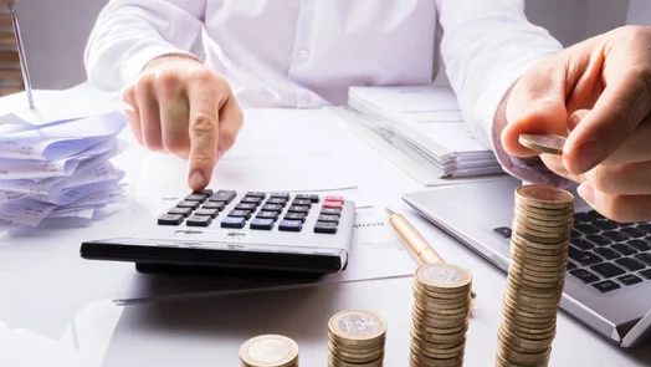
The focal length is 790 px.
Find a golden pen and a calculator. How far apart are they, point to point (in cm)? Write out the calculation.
Golden pen: at (415, 241), depth ≈ 46.4 cm
Calculator: at (240, 238), depth ≈ 42.4 cm
Gap across the image ≈ 9.6 cm
Depth gap = 46.4 − 42.4 = 4.0 cm
Distance = √(gap across the image² + depth gap²) = √(9.6² + 4.0²) = 10.4 cm
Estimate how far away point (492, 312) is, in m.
0.414
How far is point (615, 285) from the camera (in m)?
0.413
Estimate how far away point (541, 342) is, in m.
0.344
